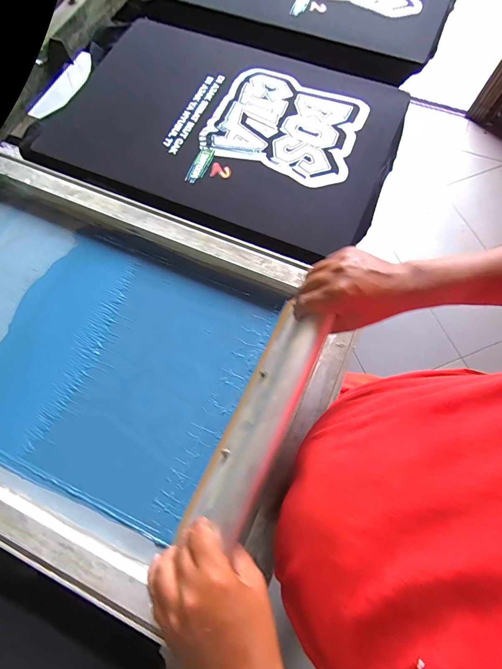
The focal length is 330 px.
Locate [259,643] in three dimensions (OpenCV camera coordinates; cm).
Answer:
(0.7, 23.3, 25.1)

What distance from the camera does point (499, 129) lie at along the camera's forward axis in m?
1.848

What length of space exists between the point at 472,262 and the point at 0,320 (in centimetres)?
62.9

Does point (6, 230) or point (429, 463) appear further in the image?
point (6, 230)

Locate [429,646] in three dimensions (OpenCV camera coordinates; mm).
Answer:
(97, 170, 182)

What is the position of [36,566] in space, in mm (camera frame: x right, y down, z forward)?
(-241, 262, 376)

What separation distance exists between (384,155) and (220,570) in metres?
0.663

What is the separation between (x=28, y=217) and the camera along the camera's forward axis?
55.5 centimetres

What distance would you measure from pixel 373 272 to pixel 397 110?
1.572 ft

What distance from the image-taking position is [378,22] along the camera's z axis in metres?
0.694

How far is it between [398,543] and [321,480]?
84mm

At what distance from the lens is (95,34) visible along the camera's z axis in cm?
72.2

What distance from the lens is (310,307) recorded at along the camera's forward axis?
1.139ft

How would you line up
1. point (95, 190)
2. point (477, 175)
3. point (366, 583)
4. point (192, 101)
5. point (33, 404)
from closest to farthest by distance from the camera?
point (366, 583) < point (33, 404) < point (95, 190) < point (192, 101) < point (477, 175)

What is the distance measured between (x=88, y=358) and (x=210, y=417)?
196 millimetres

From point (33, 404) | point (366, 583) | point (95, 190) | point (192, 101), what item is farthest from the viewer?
point (192, 101)

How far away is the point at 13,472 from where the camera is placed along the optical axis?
429 mm

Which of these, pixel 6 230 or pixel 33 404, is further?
pixel 6 230

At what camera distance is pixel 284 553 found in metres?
0.327

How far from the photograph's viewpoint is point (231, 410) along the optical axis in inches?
17.60

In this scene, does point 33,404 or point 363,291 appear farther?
point 33,404

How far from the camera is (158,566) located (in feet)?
0.937

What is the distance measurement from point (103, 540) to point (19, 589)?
121mm
